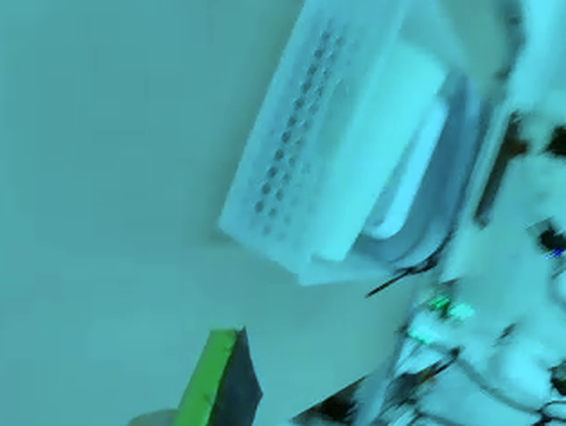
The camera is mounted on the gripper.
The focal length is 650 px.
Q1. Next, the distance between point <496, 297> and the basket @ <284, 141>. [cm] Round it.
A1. That's roughly 334 centimeters.

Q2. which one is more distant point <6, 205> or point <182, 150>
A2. Point <182, 150> is farther.

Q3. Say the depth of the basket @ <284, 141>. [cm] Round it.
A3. I'd say 42 centimeters.

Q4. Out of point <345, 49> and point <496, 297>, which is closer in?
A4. Should be point <345, 49>.

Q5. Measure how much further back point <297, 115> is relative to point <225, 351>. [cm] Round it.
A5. Point <297, 115> is 29 centimeters farther back.

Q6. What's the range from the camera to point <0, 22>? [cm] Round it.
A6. 23 centimeters from the camera.

